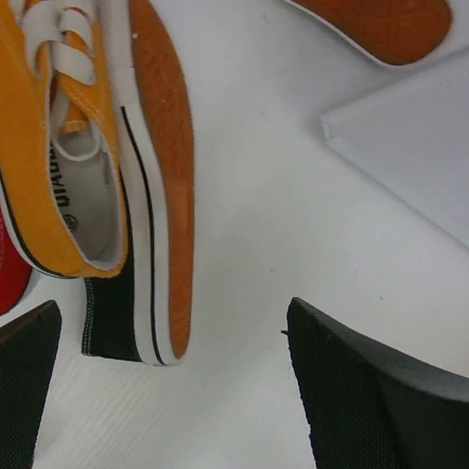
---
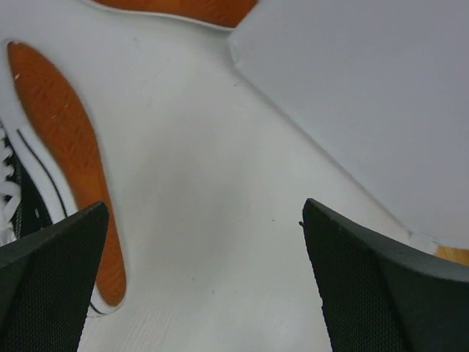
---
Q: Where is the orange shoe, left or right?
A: left
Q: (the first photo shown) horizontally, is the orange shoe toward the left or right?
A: left
